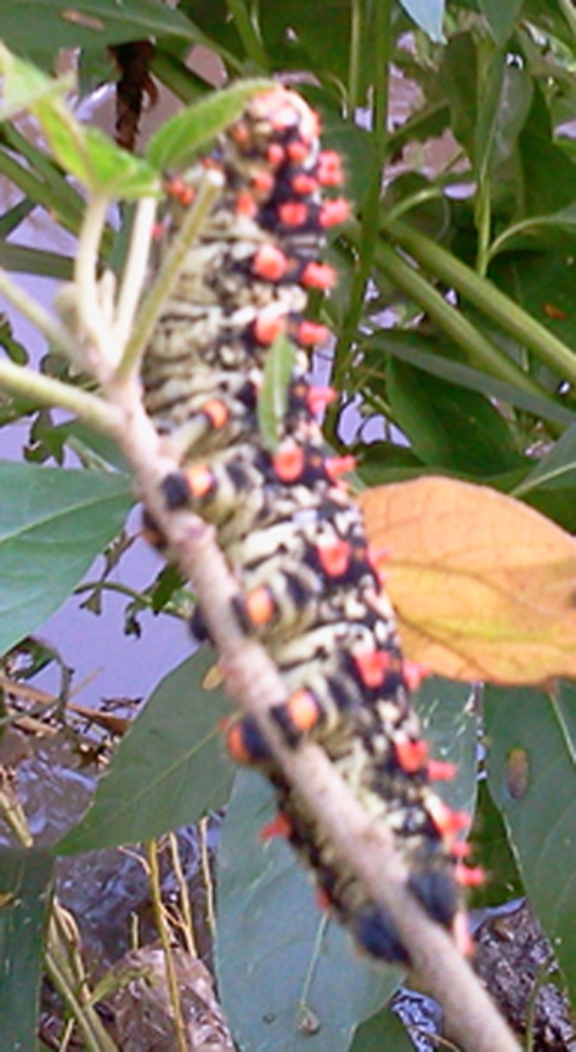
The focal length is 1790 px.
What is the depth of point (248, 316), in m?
0.142
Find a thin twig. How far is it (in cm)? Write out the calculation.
Pixel: (168, 274)
Endpoints: (119, 381), (215, 171)
Apparent span = √((215 − 119)² + (381 − 171)²) = 231 px
Real span ≈ 1.4 cm
Depth = focal length × real span / apparent span = 1790 × 1.4 / 231 = 10.8 cm
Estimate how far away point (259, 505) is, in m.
0.132
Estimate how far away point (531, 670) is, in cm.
14.5
